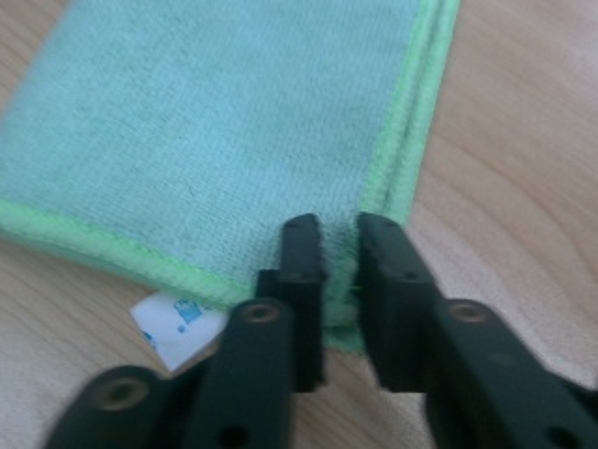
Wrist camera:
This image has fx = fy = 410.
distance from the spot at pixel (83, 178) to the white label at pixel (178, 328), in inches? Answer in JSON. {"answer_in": 1.8}
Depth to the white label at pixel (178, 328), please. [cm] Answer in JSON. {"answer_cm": 11.0}
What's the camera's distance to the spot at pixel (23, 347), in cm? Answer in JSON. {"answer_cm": 11.5}
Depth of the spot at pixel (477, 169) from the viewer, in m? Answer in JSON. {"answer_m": 0.129}
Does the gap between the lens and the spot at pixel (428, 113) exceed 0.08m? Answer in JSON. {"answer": true}
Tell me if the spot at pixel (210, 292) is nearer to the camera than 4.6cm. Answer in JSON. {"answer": false}
